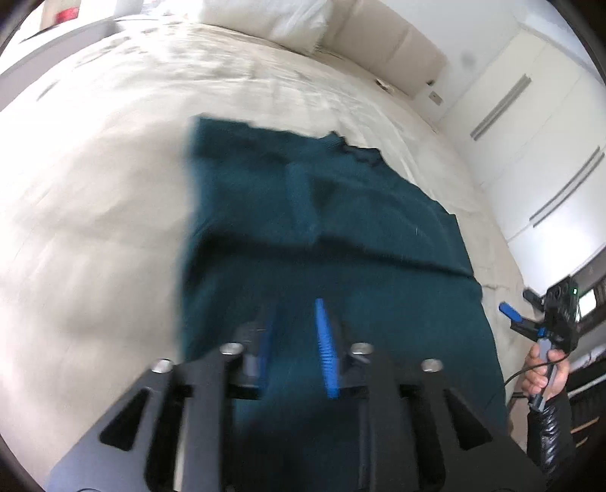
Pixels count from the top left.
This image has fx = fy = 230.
I need to know: is the spot at (236, 96) over 600 millimetres from the camera? no
Depth of the spot at (465, 307) from the viewer? 283 millimetres
Tell me the distance between the camera and the spot at (390, 277). 237 millimetres
Looking at this photo, what's the depth of the spot at (336, 48)? 1304 millimetres
